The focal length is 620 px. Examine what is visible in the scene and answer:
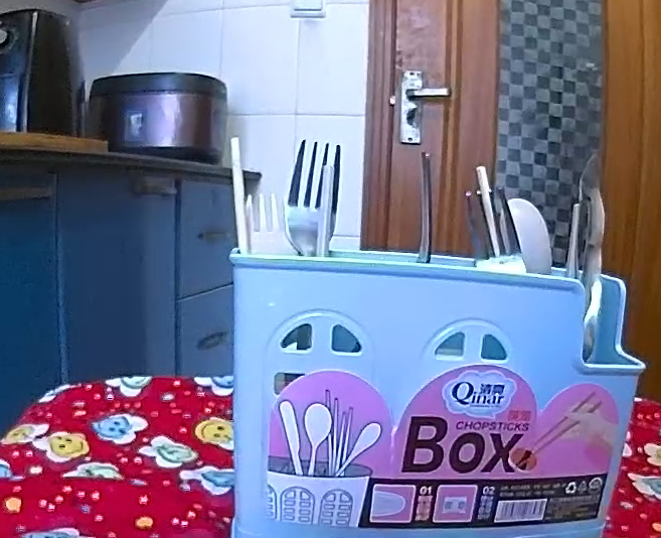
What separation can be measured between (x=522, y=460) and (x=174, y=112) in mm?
1162

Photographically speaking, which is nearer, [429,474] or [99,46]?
[429,474]

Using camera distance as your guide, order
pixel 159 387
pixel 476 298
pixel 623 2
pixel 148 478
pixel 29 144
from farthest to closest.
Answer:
pixel 623 2 → pixel 29 144 → pixel 159 387 → pixel 148 478 → pixel 476 298

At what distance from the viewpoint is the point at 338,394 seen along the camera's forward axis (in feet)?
0.79

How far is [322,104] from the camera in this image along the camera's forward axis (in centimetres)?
149.1

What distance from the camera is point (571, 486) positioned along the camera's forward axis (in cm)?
26.1

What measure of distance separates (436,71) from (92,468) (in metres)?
1.28

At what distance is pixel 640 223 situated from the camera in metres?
1.36

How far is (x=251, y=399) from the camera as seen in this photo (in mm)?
244

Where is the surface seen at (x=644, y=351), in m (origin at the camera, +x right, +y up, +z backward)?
(0.765, -0.154, -1.379)

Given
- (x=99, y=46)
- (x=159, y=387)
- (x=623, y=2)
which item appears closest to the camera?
(x=159, y=387)

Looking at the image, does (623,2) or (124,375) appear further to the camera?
(623,2)

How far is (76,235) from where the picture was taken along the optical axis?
826 millimetres

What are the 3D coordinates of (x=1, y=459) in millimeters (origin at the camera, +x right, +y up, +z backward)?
(-213, -113, -348)

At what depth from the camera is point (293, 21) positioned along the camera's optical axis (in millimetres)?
1481

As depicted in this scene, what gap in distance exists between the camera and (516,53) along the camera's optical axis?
4.526ft

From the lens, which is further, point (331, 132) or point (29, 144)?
point (331, 132)

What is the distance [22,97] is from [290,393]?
0.90 metres

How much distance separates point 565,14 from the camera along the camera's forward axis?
1.35m

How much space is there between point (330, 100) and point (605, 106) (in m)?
0.65

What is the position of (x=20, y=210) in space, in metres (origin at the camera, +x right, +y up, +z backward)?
(-0.371, 0.092, -0.699)

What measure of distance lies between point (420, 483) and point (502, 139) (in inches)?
50.39

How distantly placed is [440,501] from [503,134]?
1.28 m
